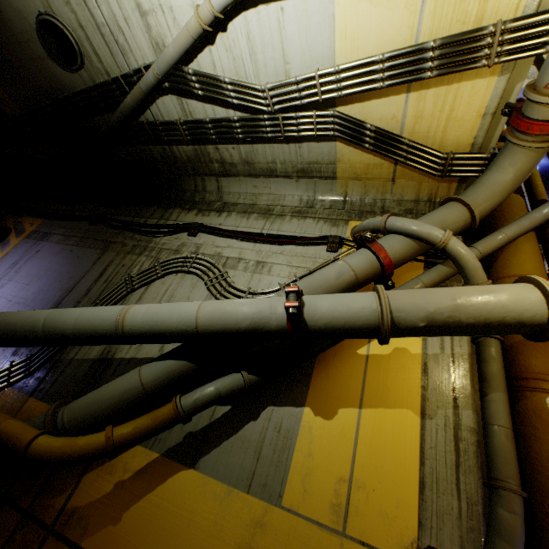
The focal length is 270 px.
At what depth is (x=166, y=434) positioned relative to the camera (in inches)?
140

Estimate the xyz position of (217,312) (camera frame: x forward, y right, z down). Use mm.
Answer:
(3096, -643, 430)

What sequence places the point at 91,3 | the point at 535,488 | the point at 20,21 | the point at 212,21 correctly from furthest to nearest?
the point at 20,21 → the point at 91,3 → the point at 212,21 → the point at 535,488

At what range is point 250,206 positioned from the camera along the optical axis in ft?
20.3

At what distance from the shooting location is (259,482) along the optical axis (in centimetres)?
307

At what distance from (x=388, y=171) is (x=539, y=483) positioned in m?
4.58

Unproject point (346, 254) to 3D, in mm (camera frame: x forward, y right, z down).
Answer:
(4762, 1257, -350)

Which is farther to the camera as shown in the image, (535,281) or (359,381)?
(359,381)

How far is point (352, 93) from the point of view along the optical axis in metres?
4.11

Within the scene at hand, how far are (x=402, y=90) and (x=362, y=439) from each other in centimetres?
474

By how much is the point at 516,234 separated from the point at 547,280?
0.74m

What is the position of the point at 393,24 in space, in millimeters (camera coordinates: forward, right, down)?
(3498, 1514, -3187)

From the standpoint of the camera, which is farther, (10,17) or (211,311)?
(10,17)

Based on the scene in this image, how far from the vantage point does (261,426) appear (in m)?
3.41

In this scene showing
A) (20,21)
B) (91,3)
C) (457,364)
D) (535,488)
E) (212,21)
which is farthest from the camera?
(20,21)

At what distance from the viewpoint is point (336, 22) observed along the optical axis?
12.0 ft

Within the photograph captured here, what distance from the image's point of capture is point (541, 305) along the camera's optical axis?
250 centimetres

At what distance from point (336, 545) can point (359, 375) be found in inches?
66.2

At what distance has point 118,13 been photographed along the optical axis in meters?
4.37

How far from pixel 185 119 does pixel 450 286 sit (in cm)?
559

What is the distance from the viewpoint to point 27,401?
4.24 meters

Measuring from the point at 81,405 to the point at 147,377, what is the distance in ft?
2.66

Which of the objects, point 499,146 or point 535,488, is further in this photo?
point 499,146
